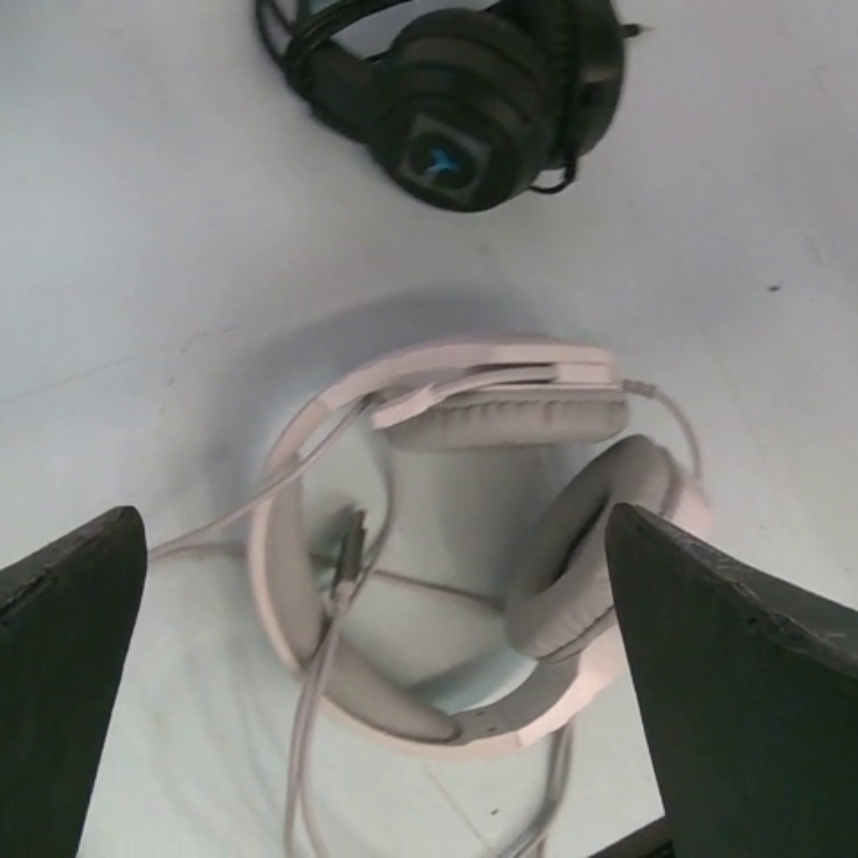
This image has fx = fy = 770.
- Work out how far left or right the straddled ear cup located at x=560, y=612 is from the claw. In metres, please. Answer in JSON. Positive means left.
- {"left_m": -0.075}
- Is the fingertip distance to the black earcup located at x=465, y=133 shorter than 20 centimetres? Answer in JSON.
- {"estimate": false}
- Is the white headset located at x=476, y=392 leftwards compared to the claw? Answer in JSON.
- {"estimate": false}
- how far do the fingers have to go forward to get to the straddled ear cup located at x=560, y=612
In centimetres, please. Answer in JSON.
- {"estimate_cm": 6.6}
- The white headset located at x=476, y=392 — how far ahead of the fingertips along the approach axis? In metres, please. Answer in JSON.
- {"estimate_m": 0.139}
